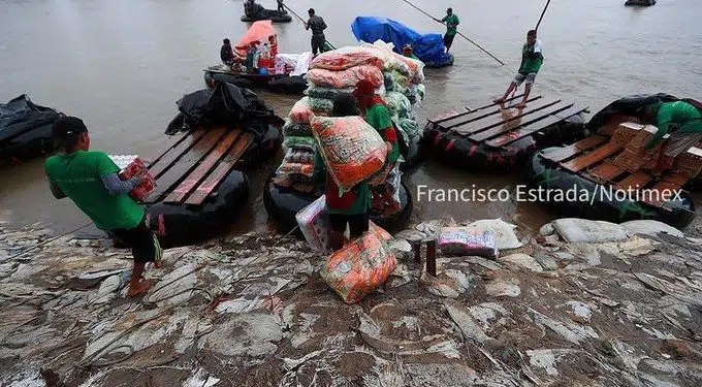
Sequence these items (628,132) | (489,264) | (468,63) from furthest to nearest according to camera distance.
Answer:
(468,63)
(628,132)
(489,264)

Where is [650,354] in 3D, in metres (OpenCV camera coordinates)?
(1.78, 0.95, 2.48)

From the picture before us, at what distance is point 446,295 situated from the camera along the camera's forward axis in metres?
3.02

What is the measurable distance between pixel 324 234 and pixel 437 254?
1.14 m

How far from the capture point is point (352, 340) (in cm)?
251

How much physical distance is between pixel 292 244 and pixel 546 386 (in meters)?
2.79

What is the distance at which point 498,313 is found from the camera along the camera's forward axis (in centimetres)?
281

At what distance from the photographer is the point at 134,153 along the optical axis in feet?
23.1

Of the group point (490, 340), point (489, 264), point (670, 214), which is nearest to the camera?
point (490, 340)

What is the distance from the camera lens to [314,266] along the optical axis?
3596 millimetres

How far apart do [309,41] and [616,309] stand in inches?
618

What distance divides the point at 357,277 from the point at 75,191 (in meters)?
1.97

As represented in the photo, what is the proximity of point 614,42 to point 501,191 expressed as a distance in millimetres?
13639

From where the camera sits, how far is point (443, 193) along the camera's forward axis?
19.6 ft

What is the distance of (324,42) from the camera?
1207cm

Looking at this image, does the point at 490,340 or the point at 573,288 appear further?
the point at 573,288

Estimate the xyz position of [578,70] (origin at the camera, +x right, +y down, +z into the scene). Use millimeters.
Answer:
(6462, -3487, 11867)

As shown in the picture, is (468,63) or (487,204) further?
(468,63)

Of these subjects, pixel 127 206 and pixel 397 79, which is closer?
pixel 127 206

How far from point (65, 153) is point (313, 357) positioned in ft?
6.61

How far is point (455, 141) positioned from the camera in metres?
6.29

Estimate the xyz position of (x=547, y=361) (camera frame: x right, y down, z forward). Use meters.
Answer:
(1.11, 0.95, 2.36)

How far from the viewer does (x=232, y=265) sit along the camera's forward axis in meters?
3.79
